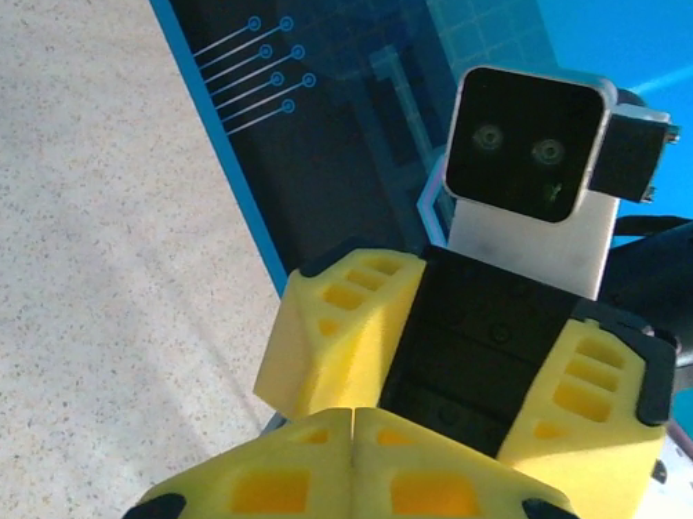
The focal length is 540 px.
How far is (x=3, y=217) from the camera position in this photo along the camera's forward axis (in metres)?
0.375

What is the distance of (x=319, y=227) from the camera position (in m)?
0.726

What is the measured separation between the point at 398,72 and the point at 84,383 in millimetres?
474

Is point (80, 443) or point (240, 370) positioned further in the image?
point (240, 370)

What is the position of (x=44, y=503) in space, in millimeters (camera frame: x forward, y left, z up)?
(346, 193, -156)

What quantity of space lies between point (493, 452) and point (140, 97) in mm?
527

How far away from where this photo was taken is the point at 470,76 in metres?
0.158

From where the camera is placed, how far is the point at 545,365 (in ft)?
0.388

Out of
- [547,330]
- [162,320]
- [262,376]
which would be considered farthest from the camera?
[162,320]

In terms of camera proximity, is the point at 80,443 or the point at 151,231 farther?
the point at 151,231

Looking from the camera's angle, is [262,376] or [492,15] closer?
[262,376]

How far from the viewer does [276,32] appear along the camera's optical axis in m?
0.665

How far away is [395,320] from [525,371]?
44mm

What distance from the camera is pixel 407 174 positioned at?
2.208ft

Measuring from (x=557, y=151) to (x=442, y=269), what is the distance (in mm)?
49

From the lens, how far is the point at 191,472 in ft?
0.226

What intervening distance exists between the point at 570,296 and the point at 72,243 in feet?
1.280

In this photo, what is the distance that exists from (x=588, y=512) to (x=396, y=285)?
6.8cm

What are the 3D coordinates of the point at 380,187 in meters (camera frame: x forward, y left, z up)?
(0.687, -0.043, 0.093)

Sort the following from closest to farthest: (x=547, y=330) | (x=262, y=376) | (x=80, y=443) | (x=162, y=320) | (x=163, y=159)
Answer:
(x=262, y=376) → (x=547, y=330) → (x=80, y=443) → (x=162, y=320) → (x=163, y=159)

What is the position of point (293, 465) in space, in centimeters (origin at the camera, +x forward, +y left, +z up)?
(7.1, 0.7, -2.7)

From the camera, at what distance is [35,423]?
0.355 metres

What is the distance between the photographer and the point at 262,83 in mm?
690
